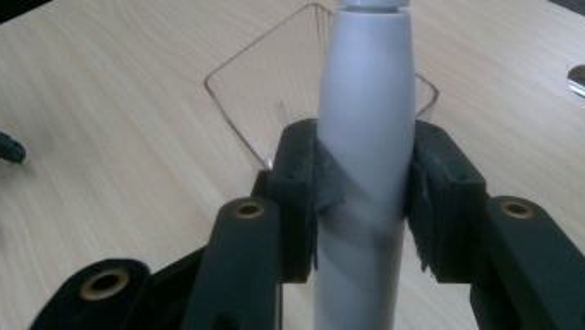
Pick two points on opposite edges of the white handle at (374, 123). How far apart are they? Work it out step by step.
Real size ≈ 2.3 cm
Edges: (318, 122), (414, 124)
Size in pixels = √((414 - 318)² + (124 - 122)²) = 96 px
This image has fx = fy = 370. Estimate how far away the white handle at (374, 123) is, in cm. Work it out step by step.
Distance from the camera = focal length · real size / size in pixels = 370 · 2.3 / 96 = 8.9 cm
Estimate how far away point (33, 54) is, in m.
0.42
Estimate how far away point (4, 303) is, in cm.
25.9
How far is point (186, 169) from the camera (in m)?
0.31
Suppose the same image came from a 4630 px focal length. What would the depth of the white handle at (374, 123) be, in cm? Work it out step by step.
Distance from the camera = focal length · real size / size in pixels = 4630 · 2.3 / 96 = 110.9 cm
